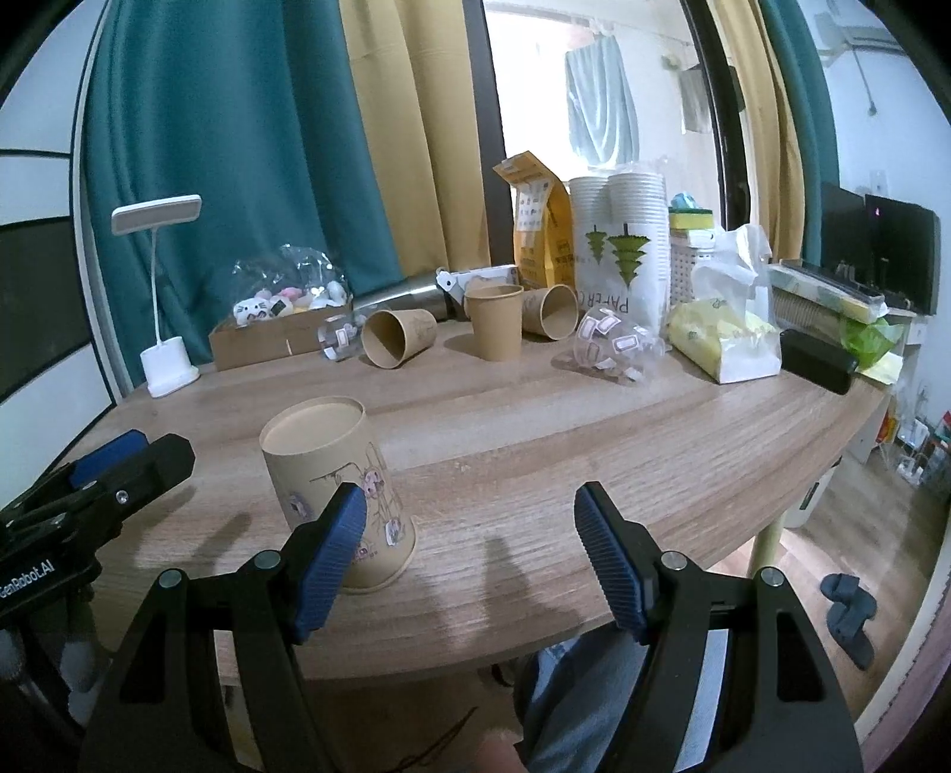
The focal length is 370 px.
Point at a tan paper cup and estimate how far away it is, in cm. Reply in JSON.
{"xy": [414, 328], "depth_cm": 43.8}
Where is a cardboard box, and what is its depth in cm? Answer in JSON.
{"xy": [542, 216], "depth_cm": 47.3}
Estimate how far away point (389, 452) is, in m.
0.28
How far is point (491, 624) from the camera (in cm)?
14.2
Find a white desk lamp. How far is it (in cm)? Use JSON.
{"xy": [166, 363], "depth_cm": 47.0}
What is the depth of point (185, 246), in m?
0.50
